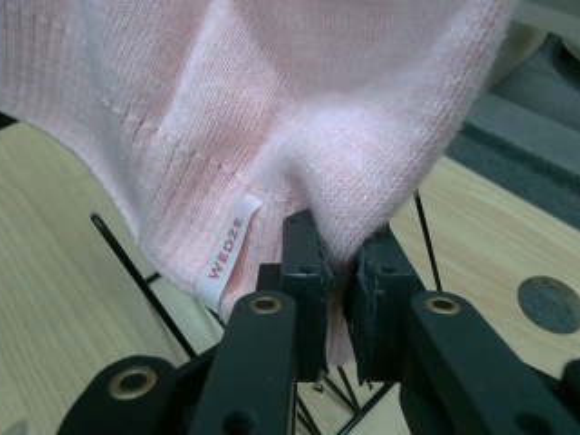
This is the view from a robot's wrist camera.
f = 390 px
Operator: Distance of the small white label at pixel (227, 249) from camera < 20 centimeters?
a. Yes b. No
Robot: a
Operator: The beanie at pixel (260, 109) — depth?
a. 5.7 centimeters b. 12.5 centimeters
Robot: b
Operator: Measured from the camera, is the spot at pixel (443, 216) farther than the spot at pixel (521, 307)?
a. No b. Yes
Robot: b
